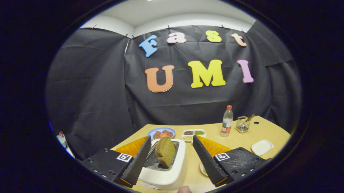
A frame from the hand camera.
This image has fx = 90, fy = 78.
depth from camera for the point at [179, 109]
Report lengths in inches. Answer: 34.3 in
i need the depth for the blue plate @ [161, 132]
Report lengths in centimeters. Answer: 60.3 cm
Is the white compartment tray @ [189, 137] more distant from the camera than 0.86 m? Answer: no
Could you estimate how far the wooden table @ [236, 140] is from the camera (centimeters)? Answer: 34.9 cm
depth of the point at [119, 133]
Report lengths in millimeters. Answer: 695 mm
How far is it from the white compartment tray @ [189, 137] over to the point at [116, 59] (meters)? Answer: 1.118 m
